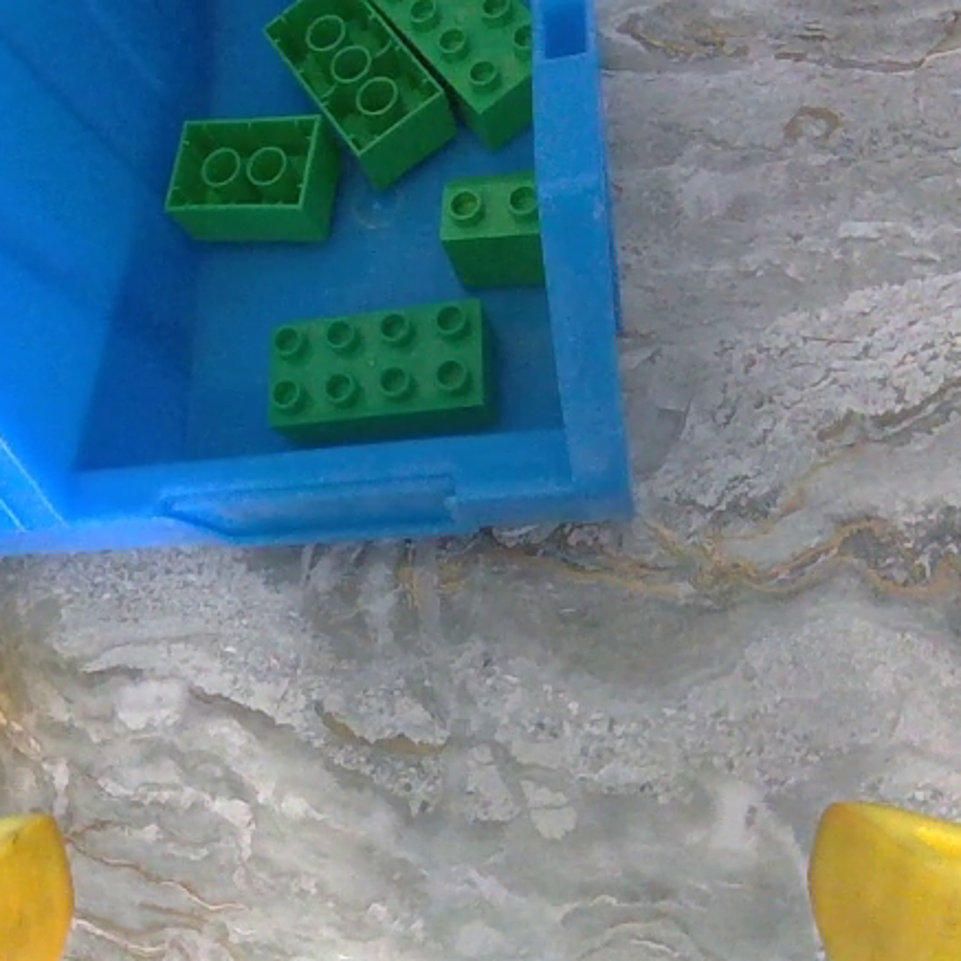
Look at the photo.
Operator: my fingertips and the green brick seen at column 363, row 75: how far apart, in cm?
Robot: 24.2
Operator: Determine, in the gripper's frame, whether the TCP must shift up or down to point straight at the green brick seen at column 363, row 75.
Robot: up
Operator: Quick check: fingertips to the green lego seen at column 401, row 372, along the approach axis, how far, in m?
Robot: 0.163
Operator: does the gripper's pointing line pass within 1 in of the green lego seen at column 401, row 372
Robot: Yes.
